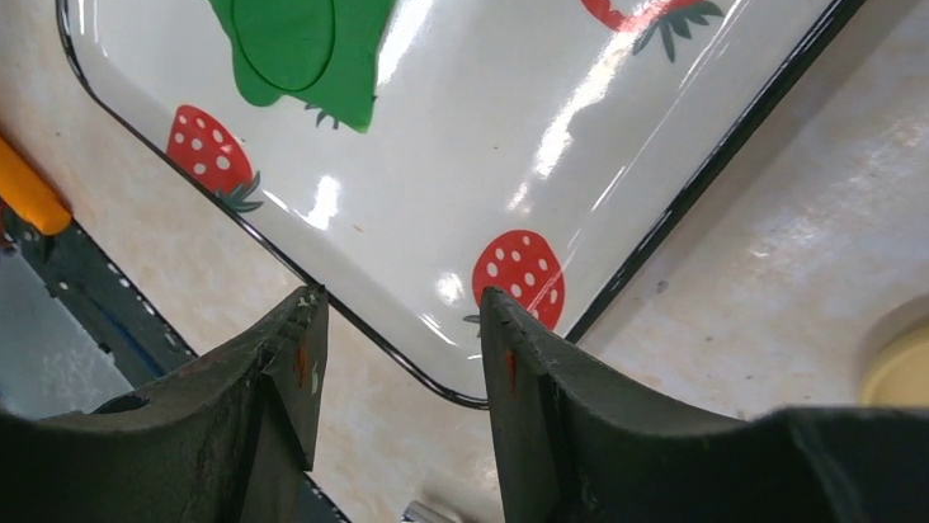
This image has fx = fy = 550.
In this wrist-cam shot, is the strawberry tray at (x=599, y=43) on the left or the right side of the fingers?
right
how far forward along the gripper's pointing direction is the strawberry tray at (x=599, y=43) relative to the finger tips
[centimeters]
about 8.6 cm
